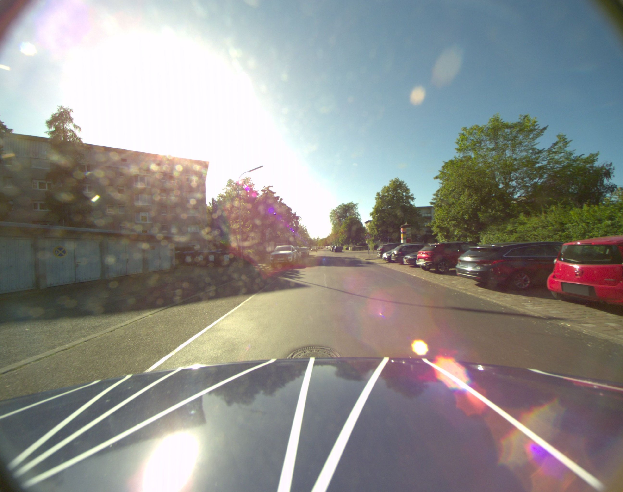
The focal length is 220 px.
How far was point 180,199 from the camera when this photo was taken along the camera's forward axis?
117ft

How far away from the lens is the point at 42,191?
91.2 feet

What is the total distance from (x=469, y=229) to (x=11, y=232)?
26.4 metres

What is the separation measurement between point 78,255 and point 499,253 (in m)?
18.5

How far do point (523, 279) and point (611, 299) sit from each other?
2477 millimetres

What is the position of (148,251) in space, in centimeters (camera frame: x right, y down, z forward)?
(-1186, 25, 1582)

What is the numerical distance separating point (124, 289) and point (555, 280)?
1517 centimetres

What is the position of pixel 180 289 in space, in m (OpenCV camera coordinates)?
(-5.84, 1.81, 9.69)

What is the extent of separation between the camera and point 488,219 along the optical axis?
14914 mm

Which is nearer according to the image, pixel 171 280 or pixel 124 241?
pixel 171 280

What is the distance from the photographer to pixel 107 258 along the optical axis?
12.6 meters

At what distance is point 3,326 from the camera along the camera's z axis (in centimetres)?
522

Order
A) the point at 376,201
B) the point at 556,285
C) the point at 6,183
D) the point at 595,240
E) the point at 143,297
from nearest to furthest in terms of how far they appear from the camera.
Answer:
1. the point at 556,285
2. the point at 143,297
3. the point at 595,240
4. the point at 6,183
5. the point at 376,201

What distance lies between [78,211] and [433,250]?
119 ft

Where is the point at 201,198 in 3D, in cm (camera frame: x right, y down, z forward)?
(-1852, -829, 3639)

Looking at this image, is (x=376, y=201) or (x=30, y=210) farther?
(x=376, y=201)

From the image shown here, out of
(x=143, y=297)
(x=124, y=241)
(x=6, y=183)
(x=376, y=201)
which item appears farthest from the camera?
(x=376, y=201)

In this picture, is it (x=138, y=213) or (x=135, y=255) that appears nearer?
(x=135, y=255)

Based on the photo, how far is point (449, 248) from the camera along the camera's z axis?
10.7 meters

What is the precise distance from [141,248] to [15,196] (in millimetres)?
27755

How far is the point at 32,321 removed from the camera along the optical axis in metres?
5.52

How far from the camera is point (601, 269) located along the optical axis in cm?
464

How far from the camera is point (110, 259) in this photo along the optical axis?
12.9m
